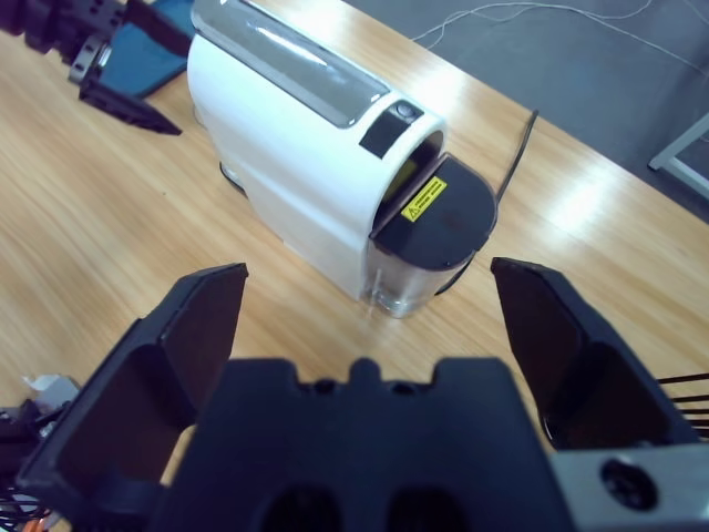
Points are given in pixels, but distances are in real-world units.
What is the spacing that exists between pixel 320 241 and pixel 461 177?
5.48 inches

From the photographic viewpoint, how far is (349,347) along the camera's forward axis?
1.268 ft

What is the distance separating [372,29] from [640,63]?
6.559ft

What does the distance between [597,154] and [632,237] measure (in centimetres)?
14.2

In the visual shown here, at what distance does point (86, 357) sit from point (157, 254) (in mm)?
139

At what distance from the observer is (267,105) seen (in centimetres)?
23.3

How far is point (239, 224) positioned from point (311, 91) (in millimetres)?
250

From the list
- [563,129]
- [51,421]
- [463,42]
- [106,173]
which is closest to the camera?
[51,421]

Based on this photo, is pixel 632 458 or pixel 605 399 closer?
pixel 632 458

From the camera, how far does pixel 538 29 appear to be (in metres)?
1.742

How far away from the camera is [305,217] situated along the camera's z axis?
0.967ft

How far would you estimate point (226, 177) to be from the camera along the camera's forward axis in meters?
0.457

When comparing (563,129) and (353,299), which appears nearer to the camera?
(353,299)

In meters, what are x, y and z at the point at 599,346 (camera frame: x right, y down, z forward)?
(0.051, 0.014, 0.071)

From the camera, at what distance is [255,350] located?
380 mm

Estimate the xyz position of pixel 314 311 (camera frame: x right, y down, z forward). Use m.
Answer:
(-0.061, 0.037, 0.399)

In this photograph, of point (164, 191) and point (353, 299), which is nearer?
point (353, 299)

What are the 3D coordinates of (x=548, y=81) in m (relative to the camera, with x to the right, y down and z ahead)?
(0.912, -0.988, 1.610)

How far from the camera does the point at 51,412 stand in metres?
0.316

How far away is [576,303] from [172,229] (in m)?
0.464

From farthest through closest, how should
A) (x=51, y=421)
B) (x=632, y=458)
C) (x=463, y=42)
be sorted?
(x=463, y=42) > (x=51, y=421) > (x=632, y=458)

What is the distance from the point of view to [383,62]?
0.545m

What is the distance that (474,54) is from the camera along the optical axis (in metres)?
1.640
